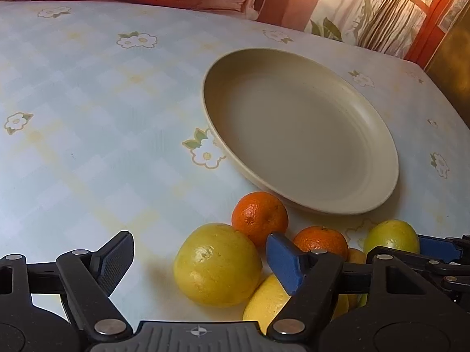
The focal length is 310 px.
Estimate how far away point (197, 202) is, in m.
0.207
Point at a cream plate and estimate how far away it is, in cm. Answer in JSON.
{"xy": [301, 134], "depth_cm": 26.5}
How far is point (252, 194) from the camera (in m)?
0.186
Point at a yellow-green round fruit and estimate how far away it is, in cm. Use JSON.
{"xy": [217, 263], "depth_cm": 14.2}
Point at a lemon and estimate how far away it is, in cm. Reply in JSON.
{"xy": [269, 298], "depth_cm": 13.1}
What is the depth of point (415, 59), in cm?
58.8
